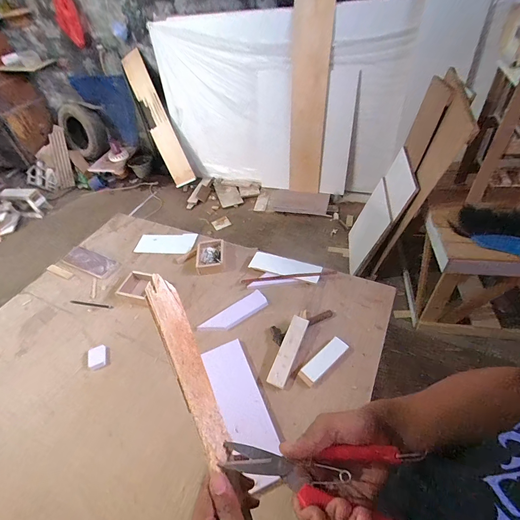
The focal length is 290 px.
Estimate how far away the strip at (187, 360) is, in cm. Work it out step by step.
Edge pixels: (153, 273), (224, 461)
Real size ≈ 22.0 cm
Size in the image = √((224 − 153)² + (461 − 273)²) = 201 px
Distance from the camera = focal length × real size / size in the image = 290 × 22.0 / 201 = 31.7 cm
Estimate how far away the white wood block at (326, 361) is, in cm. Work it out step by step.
Edge pixels: (302, 381), (343, 341)
Real size ≈ 14.7 cm
Size in the image = √((343 − 302)² + (381 − 341)²) = 57 px
Distance from the camera = focal length × real size / size in the image = 290 × 14.7 / 57 = 74.8 cm
